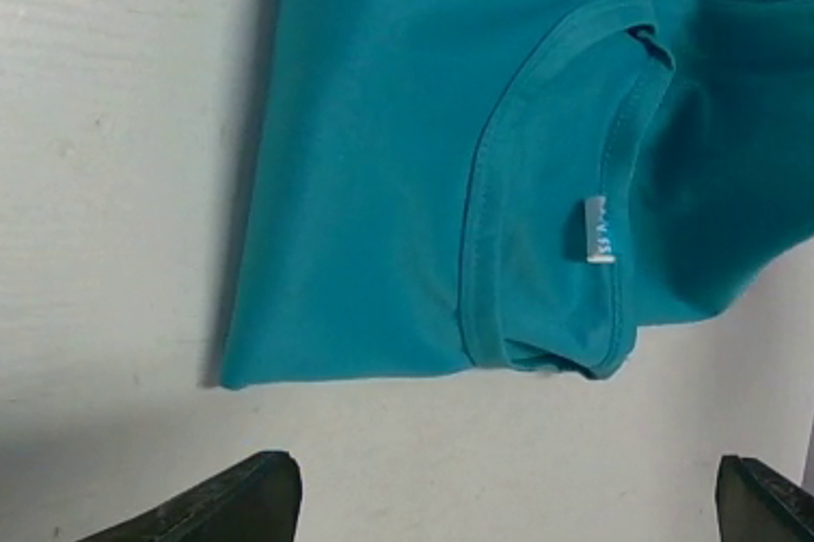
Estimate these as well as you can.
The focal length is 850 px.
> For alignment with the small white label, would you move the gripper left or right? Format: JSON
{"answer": "right"}
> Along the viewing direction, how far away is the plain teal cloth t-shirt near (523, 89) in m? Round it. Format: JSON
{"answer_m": 0.29}
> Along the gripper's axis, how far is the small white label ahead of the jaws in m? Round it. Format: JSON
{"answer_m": 0.19}
